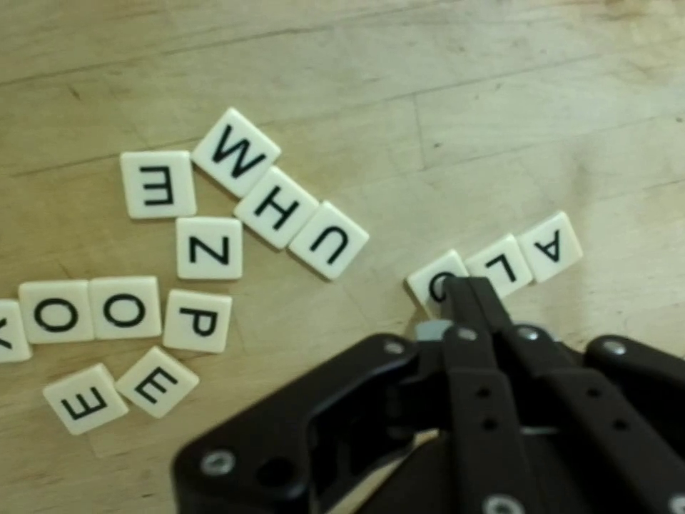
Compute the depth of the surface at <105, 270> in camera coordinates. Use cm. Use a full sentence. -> The distance between the lens and the surface at <105, 270> is 16.0 cm.
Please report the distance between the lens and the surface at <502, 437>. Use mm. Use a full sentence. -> The surface at <502, 437> is at a depth of 83 mm.
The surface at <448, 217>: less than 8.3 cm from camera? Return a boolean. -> false
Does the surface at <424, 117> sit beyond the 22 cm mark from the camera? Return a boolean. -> false
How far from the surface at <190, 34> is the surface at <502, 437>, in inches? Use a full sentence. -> Between the surface at <502, 437> and the surface at <190, 34>, the distance is 5.0 in.
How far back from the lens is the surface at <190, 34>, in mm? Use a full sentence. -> The surface at <190, 34> has a depth from the camera of 145 mm.
